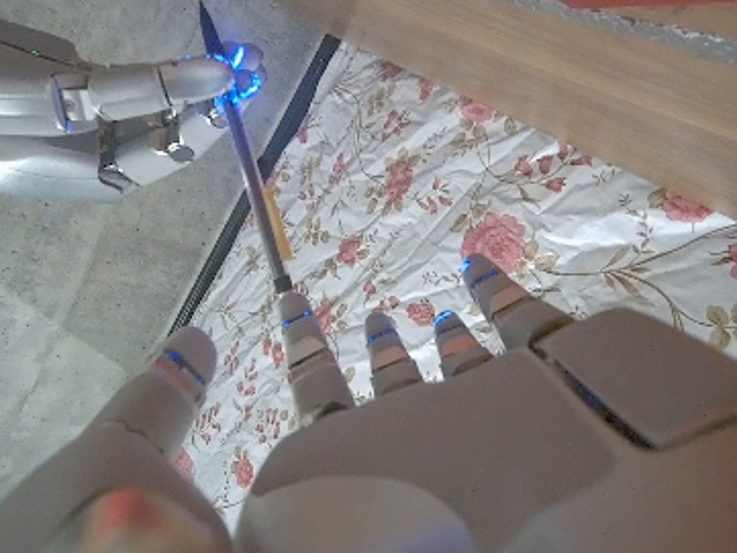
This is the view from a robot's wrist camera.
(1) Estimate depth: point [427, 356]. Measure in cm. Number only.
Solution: 60.6
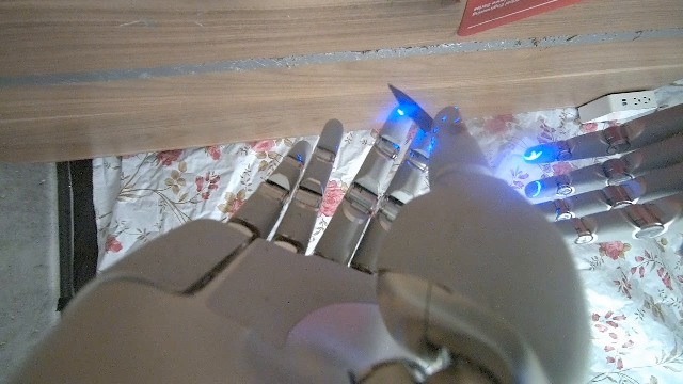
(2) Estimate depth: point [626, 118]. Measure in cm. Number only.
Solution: 63.6
